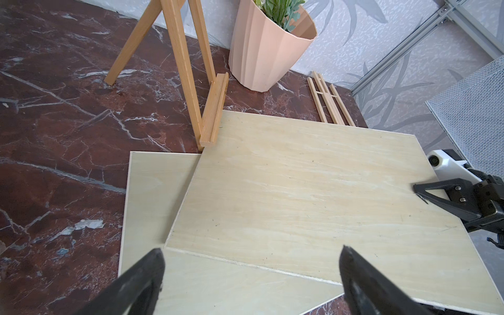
- Is the board seen at (298, 187) located at the right of the gripper, in this picture? Reply YES or NO.
= YES
- Give the straight-line distance between the wooden easel seen at (205, 126) and the tool tip. Measure in meters. Digits only.
= 0.284
- How far ahead, along the approach direction, is the board seen at (298, 187) from the gripper fingers? Measure in meters. Digits only.
= 0.191
